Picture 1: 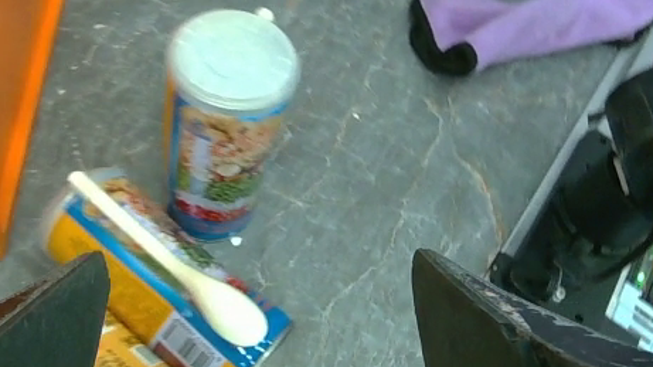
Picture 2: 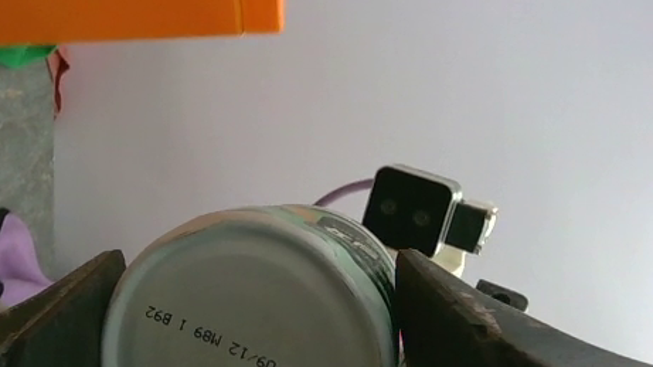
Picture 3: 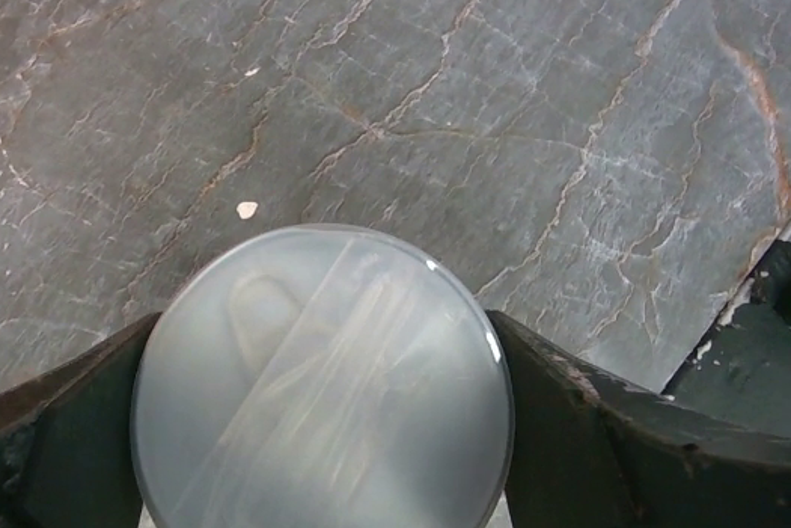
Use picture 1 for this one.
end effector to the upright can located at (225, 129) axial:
12 cm
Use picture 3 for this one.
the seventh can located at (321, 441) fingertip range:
4 cm
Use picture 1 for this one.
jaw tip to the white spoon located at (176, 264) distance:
14 cm
